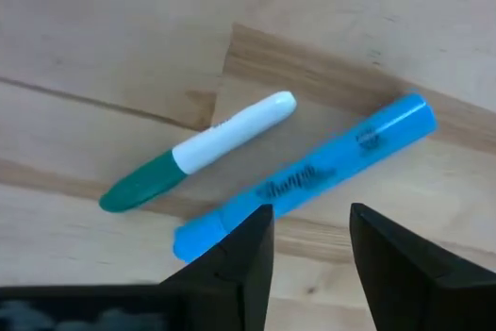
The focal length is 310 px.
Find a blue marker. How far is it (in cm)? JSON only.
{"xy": [309, 179], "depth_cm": 12.0}
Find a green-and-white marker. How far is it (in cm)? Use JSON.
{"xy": [201, 155], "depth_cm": 11.6}
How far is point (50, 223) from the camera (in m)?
0.134
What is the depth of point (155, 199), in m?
0.134
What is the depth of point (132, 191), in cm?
12.0
